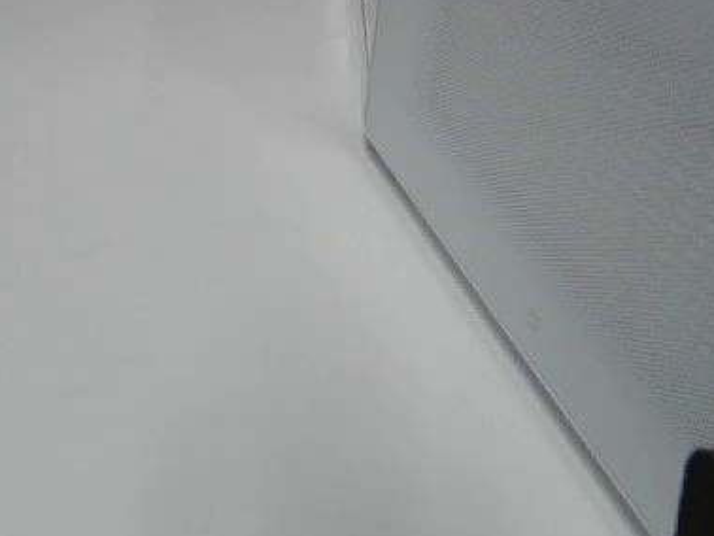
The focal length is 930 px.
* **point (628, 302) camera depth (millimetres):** 367
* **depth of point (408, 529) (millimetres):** 386
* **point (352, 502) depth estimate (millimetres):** 391
